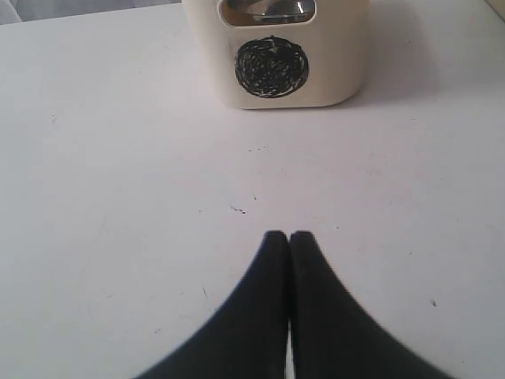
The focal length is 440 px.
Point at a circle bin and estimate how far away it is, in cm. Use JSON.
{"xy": [280, 32], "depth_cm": 36.5}
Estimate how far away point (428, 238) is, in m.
0.293
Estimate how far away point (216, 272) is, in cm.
28.9
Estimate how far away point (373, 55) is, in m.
0.495
